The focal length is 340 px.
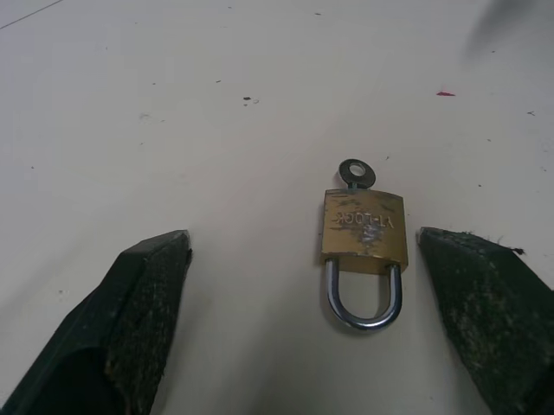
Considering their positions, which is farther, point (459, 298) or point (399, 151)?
point (399, 151)

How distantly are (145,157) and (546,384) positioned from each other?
0.127 m

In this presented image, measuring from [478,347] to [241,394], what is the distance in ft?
0.180

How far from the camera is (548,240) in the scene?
0.338 ft

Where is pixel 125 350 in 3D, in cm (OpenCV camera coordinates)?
(-2.8, 2.6, 6.2)

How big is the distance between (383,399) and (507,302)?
3.8cm

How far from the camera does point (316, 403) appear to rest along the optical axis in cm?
8.0

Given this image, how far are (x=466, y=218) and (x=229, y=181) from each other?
7.9cm

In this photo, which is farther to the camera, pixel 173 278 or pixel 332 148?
pixel 332 148

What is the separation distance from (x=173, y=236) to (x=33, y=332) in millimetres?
45

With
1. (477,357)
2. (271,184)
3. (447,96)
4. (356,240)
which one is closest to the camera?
(477,357)

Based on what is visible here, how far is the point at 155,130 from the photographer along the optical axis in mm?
135

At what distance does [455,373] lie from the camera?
0.082m

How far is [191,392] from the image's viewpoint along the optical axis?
0.266 feet

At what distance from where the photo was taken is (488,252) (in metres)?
0.072

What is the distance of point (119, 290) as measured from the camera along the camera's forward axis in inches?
2.56

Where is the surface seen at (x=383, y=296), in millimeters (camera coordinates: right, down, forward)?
(30, 25, 96)

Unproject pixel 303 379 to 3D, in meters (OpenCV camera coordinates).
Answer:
(0.007, 0.042, 0.083)

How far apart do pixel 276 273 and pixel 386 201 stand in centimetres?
3.9

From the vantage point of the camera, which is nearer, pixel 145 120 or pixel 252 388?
pixel 252 388

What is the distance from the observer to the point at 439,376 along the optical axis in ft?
0.272

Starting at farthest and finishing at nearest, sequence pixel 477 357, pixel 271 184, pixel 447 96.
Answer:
pixel 447 96 → pixel 271 184 → pixel 477 357

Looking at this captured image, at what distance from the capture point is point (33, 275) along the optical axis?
99 millimetres
